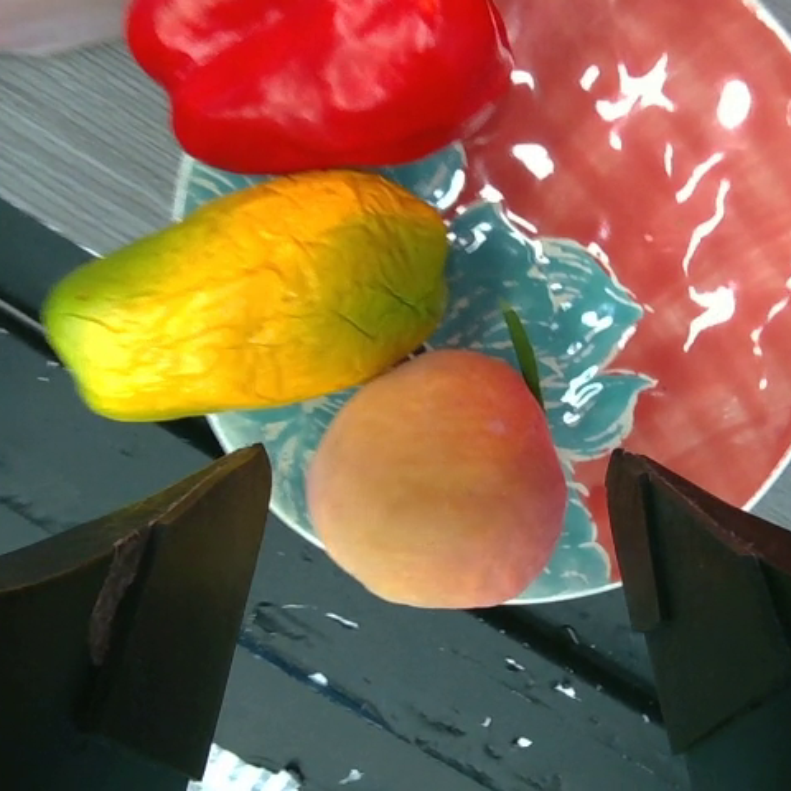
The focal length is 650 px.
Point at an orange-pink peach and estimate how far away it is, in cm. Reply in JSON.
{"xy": [437, 478], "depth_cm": 15.4}
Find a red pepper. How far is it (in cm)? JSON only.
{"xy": [318, 74], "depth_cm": 14.6}
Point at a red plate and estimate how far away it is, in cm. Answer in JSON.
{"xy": [697, 248], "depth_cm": 21.1}
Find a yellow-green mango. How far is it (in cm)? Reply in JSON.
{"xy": [244, 297], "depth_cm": 15.7}
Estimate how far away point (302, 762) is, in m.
0.258
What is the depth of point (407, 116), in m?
0.154
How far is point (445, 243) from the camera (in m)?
0.182
